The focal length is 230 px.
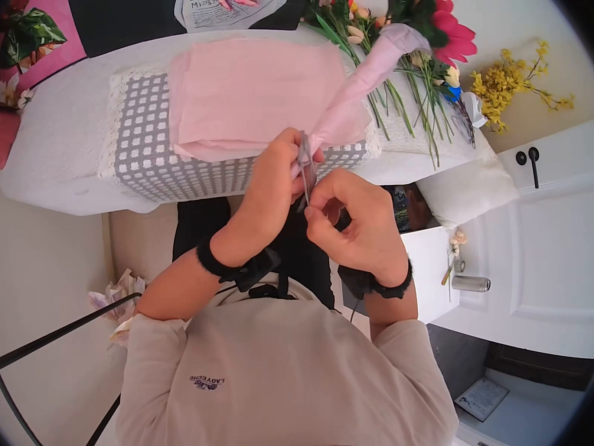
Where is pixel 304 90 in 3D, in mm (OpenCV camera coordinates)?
(15, -211, 319)

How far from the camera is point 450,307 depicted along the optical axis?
877 millimetres

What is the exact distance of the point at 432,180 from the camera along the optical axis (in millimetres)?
807

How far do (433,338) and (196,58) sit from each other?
2.609 meters

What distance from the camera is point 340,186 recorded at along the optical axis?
203 millimetres

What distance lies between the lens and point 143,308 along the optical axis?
256 millimetres

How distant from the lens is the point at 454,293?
2.891 feet

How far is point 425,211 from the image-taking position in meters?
1.022

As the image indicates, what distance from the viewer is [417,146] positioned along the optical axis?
0.408 metres

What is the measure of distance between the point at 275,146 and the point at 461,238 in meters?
1.066

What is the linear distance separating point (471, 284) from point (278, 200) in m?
1.004

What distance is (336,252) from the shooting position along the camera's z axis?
21.4 centimetres

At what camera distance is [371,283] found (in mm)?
287

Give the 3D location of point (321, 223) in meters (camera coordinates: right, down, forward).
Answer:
(0.023, 0.000, 0.213)

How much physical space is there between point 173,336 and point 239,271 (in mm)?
142

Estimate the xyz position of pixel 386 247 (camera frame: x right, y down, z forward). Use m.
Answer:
(0.091, 0.025, 0.217)
